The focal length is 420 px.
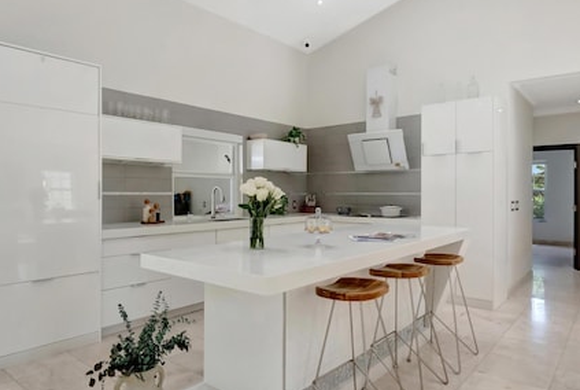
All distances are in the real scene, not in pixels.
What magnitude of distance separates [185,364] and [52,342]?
41.0 inches

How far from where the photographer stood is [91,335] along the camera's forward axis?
10.8 ft

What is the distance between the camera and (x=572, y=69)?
15.3ft

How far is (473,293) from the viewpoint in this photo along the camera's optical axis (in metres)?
4.73

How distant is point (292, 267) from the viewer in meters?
1.80

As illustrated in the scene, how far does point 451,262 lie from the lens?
311 cm

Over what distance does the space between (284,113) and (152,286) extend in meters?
3.40

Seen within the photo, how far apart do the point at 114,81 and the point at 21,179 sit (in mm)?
1565

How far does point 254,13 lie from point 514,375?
4544mm

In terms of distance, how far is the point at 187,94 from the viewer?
4762 millimetres

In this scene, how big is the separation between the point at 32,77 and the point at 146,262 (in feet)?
6.15

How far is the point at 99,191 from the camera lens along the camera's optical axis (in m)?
3.31

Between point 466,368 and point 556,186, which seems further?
point 556,186

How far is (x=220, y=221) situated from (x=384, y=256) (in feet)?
8.21

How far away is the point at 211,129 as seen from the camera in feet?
16.6

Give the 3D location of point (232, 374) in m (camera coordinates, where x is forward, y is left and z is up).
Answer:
(2.31, 0.32, -0.98)

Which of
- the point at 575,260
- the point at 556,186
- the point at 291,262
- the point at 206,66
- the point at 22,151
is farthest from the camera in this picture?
the point at 556,186

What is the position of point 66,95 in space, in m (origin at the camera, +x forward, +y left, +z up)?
(3.08, 1.72, 0.76)

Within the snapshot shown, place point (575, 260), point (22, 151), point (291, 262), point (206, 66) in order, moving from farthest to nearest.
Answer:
point (575, 260), point (206, 66), point (22, 151), point (291, 262)

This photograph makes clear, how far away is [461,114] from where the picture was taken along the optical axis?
15.6 feet

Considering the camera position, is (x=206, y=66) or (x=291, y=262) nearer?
(x=291, y=262)

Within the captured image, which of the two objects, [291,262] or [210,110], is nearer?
[291,262]

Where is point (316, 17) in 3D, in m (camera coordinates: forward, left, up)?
(5.64, -0.33, 2.39)
